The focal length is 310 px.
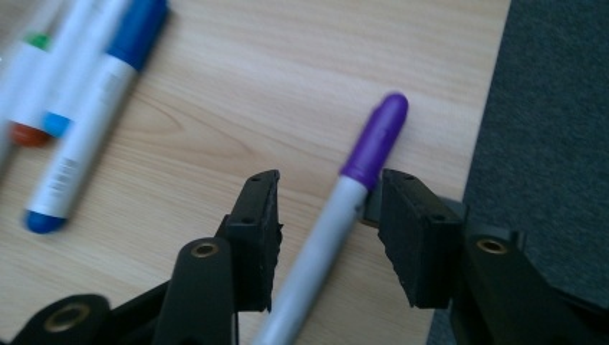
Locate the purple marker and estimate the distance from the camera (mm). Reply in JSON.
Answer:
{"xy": [338, 216], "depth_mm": 137}

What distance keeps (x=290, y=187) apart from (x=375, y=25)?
0.324 ft

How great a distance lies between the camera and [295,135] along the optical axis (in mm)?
156

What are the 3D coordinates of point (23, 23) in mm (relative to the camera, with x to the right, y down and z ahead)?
(-160, -85, 177)

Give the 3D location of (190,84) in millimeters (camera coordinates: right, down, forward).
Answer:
(-60, -47, 165)

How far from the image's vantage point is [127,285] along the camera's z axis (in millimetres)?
144

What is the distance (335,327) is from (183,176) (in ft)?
0.33

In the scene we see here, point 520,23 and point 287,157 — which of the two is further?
point 520,23

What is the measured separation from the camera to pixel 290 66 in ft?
0.54

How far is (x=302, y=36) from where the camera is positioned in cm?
16.8

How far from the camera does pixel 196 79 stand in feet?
0.54

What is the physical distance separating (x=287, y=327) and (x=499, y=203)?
81.2 cm

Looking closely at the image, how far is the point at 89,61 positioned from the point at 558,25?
1.15 m

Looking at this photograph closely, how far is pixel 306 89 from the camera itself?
0.528ft

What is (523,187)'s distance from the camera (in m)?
0.78

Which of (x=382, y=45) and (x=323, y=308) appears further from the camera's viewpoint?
(x=382, y=45)

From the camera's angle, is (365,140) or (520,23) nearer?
(365,140)

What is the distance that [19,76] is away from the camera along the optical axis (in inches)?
6.14
